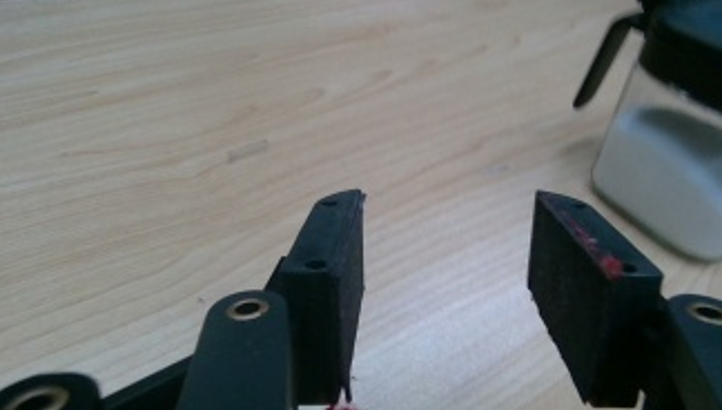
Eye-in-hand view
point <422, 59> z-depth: 0.333 meters.
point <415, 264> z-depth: 0.199 meters.
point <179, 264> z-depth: 0.200 meters.
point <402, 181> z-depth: 0.236 meters.
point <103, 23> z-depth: 0.365 meters.
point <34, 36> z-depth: 0.346 meters.
